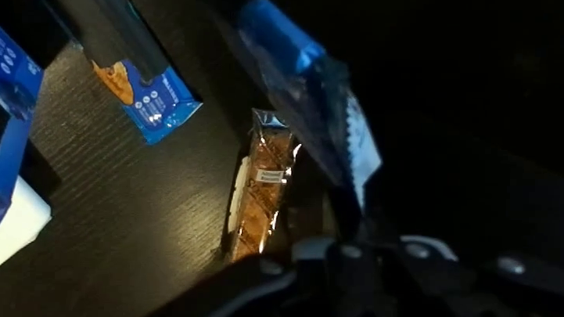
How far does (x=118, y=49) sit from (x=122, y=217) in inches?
5.58

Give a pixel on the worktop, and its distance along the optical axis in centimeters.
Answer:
[121, 200], 43.2 centimeters

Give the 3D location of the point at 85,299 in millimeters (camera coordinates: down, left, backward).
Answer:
(117, 164, -470)

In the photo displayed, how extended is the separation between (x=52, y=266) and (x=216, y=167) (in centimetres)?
15.2

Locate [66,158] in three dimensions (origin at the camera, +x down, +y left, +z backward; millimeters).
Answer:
(0, 154, -401)

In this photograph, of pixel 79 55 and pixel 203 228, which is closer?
pixel 79 55

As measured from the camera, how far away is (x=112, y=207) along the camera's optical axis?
432 millimetres

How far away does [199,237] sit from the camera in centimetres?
47.2

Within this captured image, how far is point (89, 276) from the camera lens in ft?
1.506

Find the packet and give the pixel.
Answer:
(306,84)

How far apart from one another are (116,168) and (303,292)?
0.321 metres

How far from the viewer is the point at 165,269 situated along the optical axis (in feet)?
1.570

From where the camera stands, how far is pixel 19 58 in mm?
338

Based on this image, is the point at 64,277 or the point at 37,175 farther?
the point at 64,277

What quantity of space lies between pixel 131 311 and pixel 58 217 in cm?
11.8

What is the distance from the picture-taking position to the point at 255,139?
0.431 metres

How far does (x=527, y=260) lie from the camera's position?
0.123 metres

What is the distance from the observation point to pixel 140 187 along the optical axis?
0.431 meters

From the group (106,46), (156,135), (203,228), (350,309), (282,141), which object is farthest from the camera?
(203,228)
